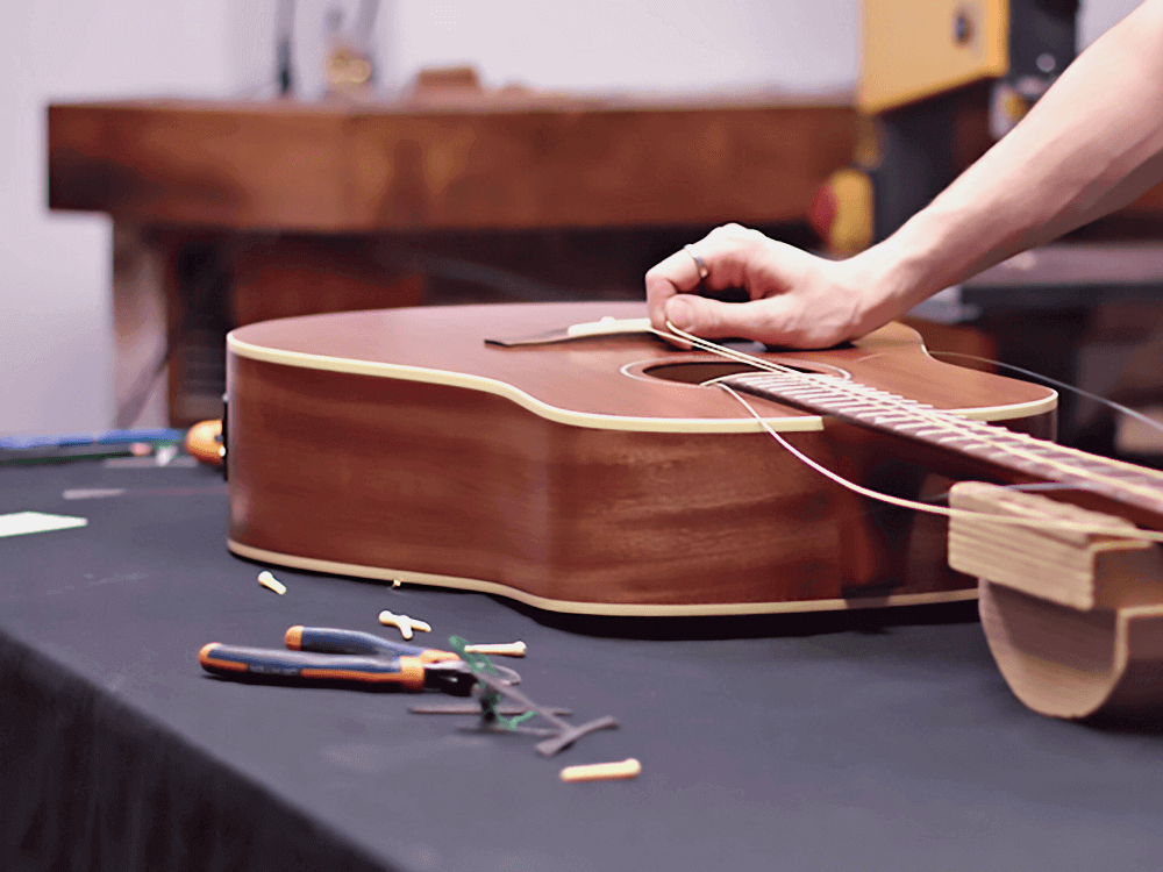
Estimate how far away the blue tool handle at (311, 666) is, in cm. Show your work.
Opposite edges: (198, 657), (425, 674)
Real size ~ 10.9 cm
Apparent size = sqrt((425 - 198)**2 + (674 - 657)**2) = 228 px
Focal length ~ 3000 px
Distance from the camera = focal length * real size / apparent size = 3000 * 10.9 / 228 = 143.4 cm
